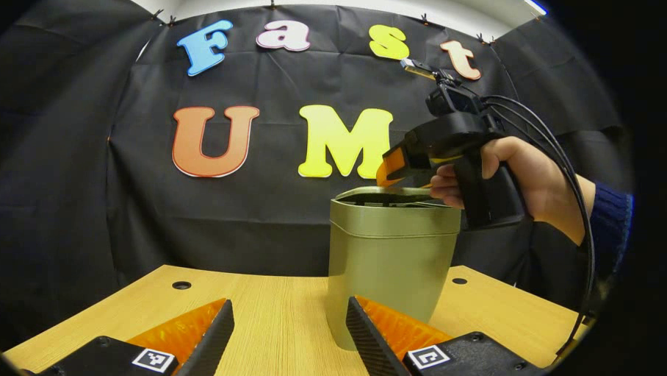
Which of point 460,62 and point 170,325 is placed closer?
point 170,325

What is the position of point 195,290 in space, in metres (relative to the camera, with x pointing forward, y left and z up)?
(0.438, 0.320, -0.276)

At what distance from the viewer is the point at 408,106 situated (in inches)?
35.52

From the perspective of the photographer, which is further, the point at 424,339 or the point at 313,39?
the point at 313,39

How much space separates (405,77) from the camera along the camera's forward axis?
907 millimetres

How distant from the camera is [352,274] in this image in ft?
0.951

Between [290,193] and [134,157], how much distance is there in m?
0.566

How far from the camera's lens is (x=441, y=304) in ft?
1.504

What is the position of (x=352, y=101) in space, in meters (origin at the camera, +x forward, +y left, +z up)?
(0.841, -0.084, 0.374)

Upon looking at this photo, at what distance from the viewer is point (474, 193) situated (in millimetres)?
225

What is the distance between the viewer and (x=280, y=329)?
344 millimetres

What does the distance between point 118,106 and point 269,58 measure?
0.639 meters

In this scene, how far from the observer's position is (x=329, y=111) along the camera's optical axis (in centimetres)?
81.0

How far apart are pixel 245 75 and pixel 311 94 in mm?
262

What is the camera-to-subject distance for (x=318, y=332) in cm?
34.6

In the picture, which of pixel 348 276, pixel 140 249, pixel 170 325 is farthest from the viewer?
pixel 140 249

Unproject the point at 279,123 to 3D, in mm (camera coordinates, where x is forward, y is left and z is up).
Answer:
(758, 176, 250)

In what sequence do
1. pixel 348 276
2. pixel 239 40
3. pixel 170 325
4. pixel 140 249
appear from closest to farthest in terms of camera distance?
1. pixel 170 325
2. pixel 348 276
3. pixel 140 249
4. pixel 239 40

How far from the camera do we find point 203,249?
623mm

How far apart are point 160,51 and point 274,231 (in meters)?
0.996

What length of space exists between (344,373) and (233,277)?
1.466ft

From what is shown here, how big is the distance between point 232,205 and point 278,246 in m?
0.203

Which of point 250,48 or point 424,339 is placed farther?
point 250,48
